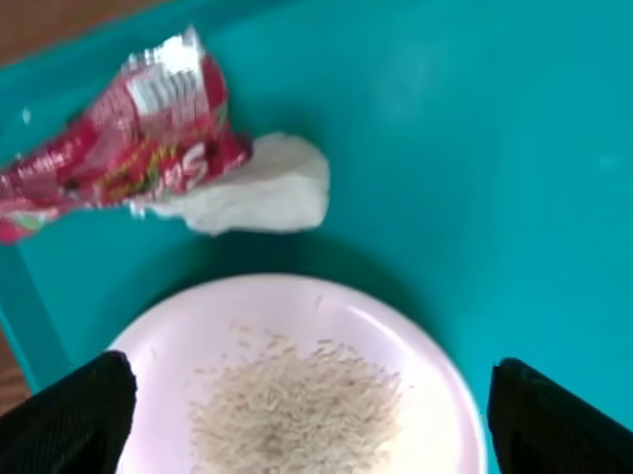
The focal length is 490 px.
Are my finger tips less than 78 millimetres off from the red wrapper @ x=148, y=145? No
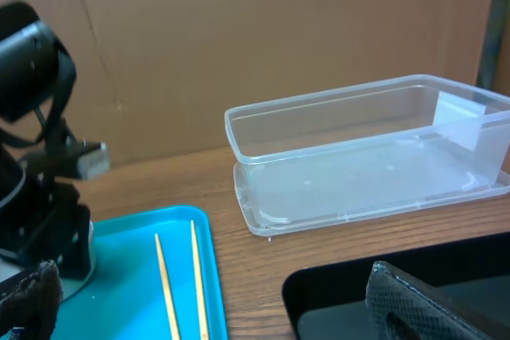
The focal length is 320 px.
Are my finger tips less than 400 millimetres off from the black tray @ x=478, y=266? Yes
